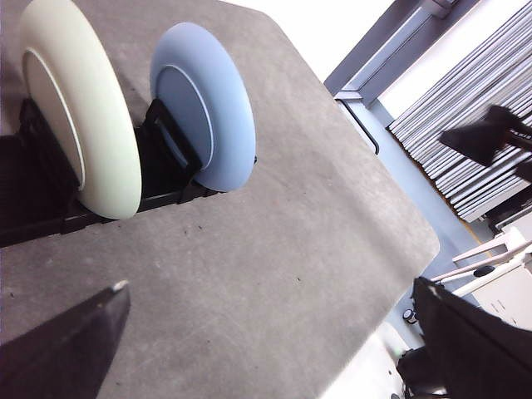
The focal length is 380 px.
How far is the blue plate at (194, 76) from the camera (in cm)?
41.1
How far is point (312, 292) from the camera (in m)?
0.554
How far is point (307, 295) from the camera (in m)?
0.545
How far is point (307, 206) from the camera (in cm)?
67.0
